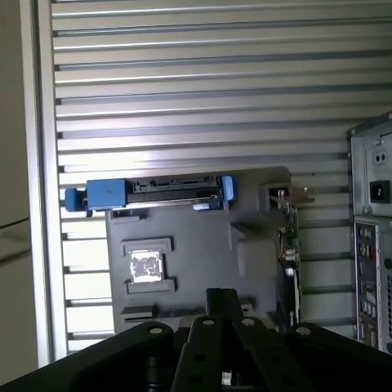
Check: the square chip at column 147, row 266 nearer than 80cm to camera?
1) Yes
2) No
1
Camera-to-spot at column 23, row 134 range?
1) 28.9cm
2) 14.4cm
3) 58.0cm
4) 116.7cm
4
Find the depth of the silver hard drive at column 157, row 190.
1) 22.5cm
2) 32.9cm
1
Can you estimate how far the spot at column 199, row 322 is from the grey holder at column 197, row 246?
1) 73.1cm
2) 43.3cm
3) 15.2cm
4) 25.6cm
4
